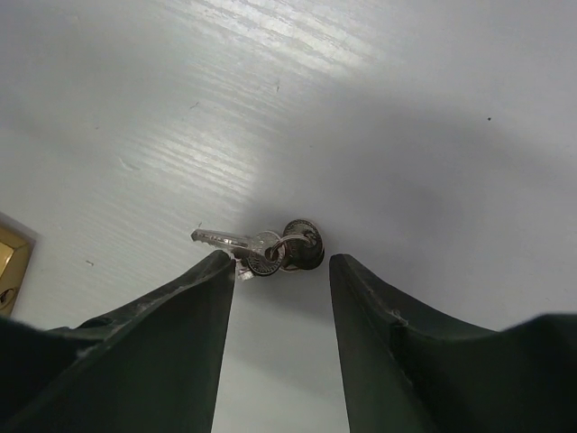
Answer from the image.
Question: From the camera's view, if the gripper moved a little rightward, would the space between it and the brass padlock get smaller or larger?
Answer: larger

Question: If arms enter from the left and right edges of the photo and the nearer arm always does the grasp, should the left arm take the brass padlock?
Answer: yes

